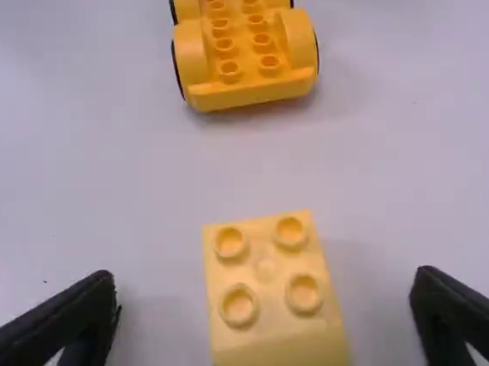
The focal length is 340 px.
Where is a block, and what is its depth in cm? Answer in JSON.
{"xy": [274, 310], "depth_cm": 8.1}
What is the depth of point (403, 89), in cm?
15.7
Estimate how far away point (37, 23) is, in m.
0.21
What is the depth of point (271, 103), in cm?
15.5
